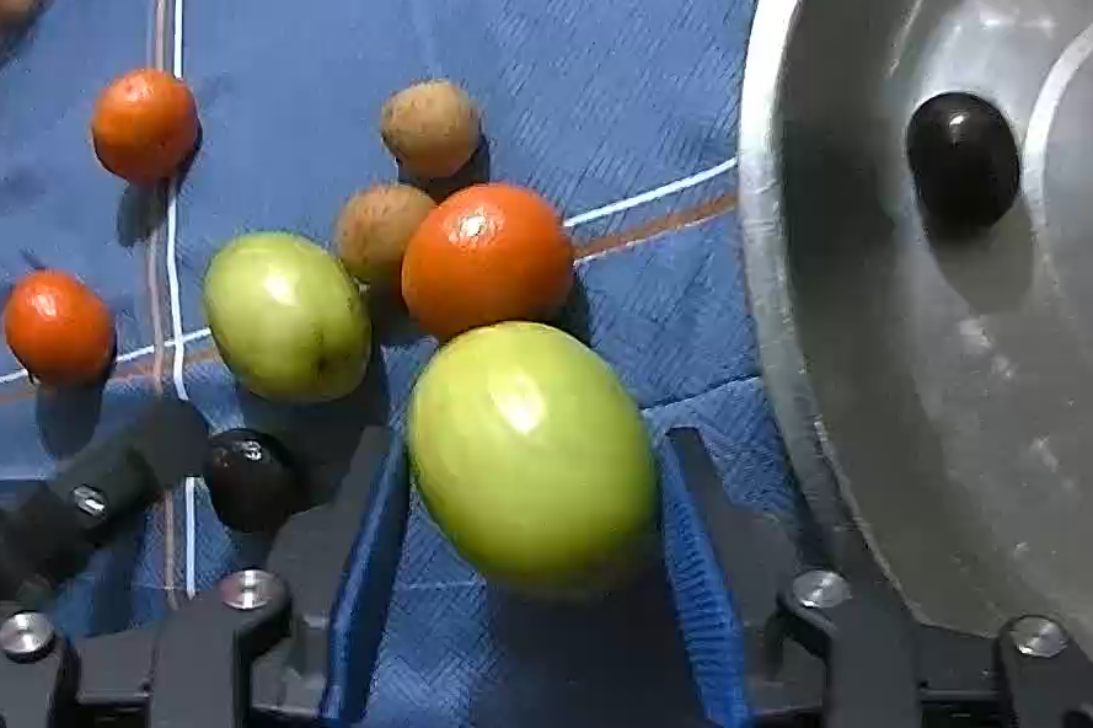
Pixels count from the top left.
> To pick up the green apple at (530, 450), how wide is it across?
A: 37 mm
B: 70 mm
C: 134 mm
D: 255 mm
A
